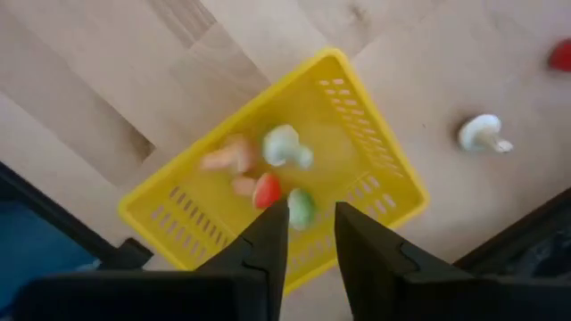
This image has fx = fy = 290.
1. Along the approach axis only, how far from the fingertips to the red-capped toy mushroom located at x=264, y=190? A rough figure will do.
0.09 m.
2. is it lined up with the yellow basket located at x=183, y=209 within 0.05 m or not
True or false?
False.
3. How much left-right adjustment before the fingers are lined up with the red-capped toy mushroom located at x=264, y=190? A rough figure will do.
Left by 0.03 m.
4. What is the projected distance from the fingertips to the yellow basket along the approach direction? A rough figure will do.
0.08 m.
